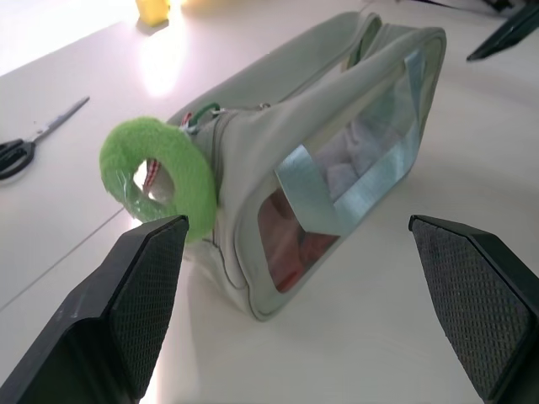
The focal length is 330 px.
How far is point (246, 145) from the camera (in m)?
0.175
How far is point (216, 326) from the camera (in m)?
0.262
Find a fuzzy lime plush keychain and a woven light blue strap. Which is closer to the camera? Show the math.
Fuzzy lime plush keychain: at (141, 139), depth ≈ 17.4 cm
Woven light blue strap: at (322, 216), depth ≈ 21.7 cm
Compare the depths: 17.4 < 21.7
Answer: fuzzy lime plush keychain
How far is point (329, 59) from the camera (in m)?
0.246
